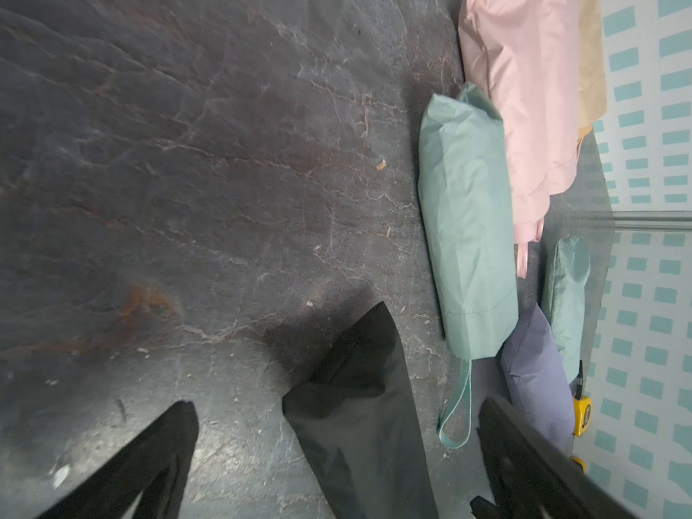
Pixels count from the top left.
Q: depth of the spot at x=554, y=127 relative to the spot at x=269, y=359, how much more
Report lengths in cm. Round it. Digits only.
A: 13
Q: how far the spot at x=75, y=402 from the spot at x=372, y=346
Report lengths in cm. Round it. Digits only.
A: 12
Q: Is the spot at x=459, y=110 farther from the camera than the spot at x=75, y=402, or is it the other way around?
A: spot at x=459, y=110
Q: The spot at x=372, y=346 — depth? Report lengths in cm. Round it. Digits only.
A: 16
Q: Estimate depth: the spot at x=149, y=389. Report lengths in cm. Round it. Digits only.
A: 11
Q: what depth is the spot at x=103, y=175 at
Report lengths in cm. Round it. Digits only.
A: 10
